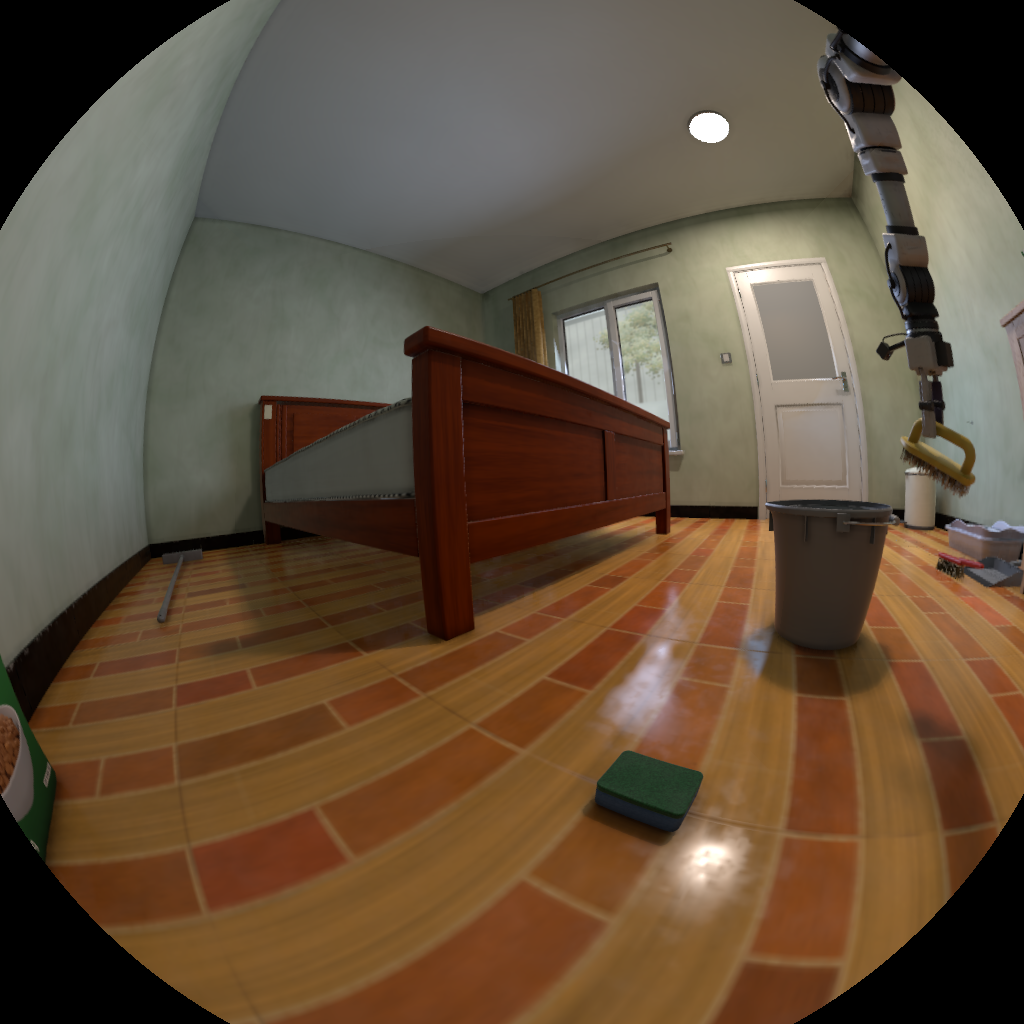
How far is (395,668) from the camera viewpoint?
0.571m

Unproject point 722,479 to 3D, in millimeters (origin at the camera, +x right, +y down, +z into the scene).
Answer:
(1601, -247, 2345)

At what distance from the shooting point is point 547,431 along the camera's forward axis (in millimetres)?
977

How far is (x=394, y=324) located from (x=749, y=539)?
10.938ft

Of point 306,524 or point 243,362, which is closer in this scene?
point 306,524

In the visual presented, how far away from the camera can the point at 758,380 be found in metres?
2.053

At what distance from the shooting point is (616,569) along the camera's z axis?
1.204m

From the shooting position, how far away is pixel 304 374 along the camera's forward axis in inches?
91.25

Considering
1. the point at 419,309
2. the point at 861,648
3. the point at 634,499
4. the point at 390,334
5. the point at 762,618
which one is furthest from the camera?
the point at 419,309

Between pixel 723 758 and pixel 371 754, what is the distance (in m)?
0.422

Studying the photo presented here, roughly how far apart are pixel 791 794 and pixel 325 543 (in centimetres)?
242.7

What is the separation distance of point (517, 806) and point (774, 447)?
272.1 centimetres

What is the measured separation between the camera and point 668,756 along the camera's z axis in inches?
12.36

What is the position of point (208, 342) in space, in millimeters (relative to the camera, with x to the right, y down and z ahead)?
(-2205, -1231, 1670)

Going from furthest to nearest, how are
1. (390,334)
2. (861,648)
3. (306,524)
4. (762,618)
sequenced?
(390,334) > (306,524) > (762,618) > (861,648)

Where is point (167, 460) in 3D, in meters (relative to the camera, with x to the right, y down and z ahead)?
(-2.329, -0.348, 1.550)

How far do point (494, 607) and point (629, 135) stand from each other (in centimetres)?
293.2

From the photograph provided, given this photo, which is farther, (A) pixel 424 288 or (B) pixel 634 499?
(A) pixel 424 288

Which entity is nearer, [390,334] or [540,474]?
[540,474]

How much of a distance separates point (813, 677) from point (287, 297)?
3.517m

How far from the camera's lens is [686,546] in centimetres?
149.4

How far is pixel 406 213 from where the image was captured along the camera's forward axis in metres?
2.131

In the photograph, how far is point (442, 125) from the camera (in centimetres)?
123.3
